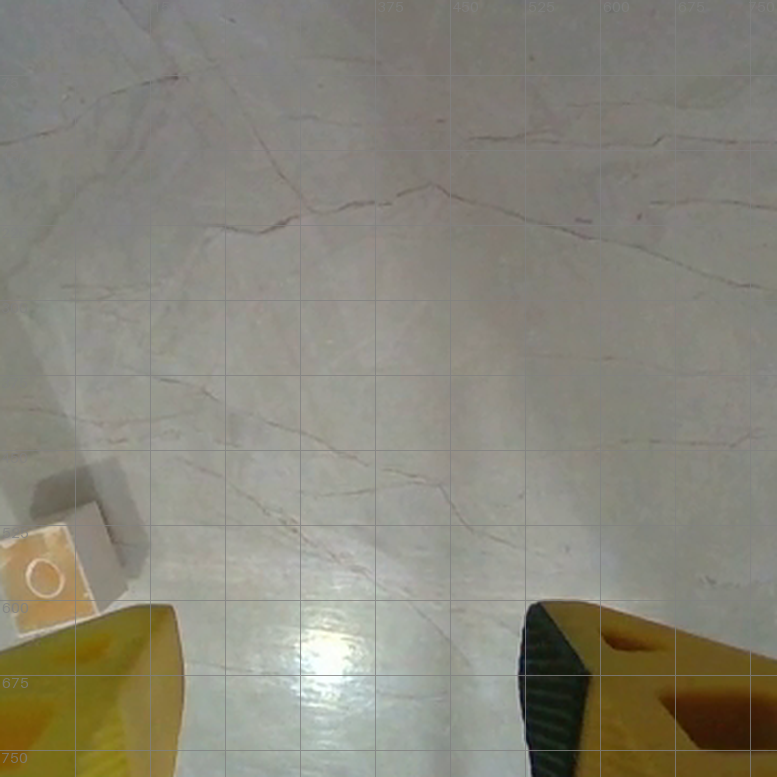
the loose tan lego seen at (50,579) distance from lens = 259mm
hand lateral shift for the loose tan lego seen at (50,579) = 91mm to the left
